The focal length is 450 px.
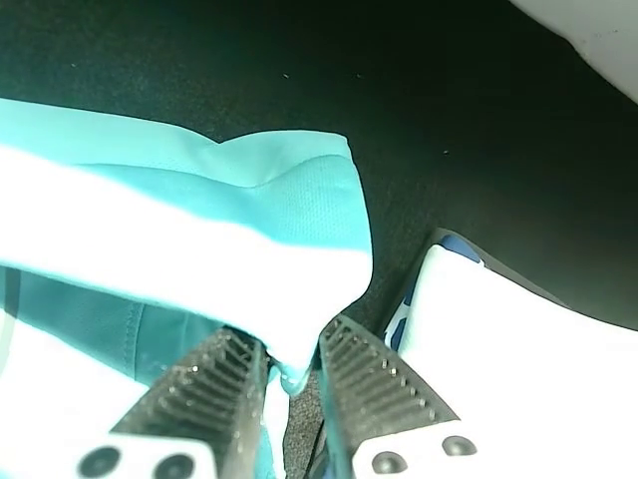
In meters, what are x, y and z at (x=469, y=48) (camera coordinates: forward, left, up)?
(0.254, -0.086, 0.104)

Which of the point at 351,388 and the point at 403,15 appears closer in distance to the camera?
the point at 351,388

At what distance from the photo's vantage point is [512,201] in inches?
10.02

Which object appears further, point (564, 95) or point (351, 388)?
point (564, 95)

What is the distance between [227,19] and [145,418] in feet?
0.632

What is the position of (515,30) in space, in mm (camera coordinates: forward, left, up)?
(264, -117, 118)

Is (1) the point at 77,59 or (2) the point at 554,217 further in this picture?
(2) the point at 554,217

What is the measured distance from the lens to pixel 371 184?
23.2 centimetres

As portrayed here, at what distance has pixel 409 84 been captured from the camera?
24.2 cm

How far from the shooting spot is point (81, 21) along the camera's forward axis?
201mm

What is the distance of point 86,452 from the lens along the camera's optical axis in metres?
0.072

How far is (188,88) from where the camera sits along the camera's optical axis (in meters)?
0.211

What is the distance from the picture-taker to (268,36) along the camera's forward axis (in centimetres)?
22.3

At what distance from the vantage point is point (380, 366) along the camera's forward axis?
0.332 feet

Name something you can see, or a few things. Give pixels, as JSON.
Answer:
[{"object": "white shirt", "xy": [518, 349]}]

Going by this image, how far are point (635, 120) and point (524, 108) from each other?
0.085m

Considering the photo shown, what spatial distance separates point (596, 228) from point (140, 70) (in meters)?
0.264
